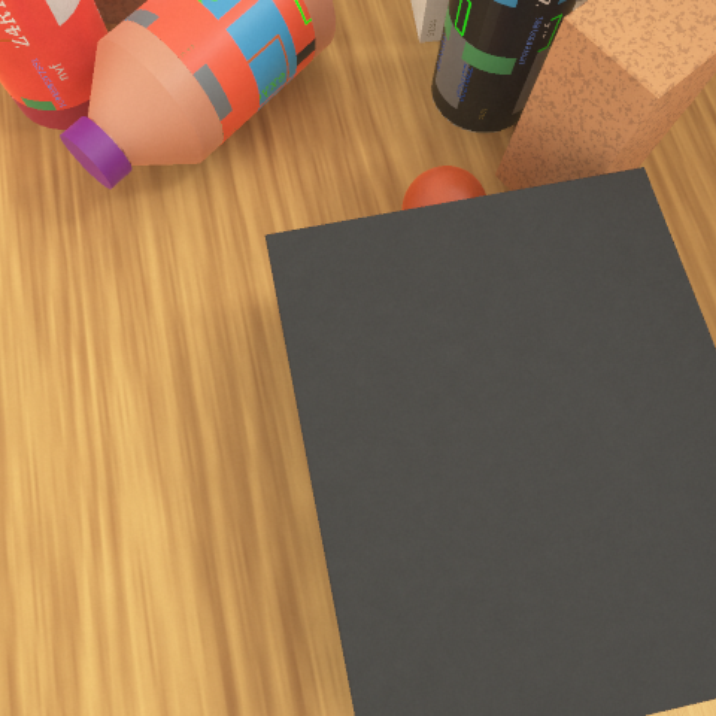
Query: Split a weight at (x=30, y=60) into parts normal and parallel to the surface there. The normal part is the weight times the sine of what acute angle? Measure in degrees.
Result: 0
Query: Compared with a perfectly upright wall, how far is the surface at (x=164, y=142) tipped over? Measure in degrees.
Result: 11
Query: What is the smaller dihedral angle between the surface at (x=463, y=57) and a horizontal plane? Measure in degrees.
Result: 90
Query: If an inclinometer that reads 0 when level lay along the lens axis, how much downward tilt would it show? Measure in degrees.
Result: 73
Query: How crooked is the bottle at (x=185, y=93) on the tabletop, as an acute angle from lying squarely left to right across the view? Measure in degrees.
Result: 49
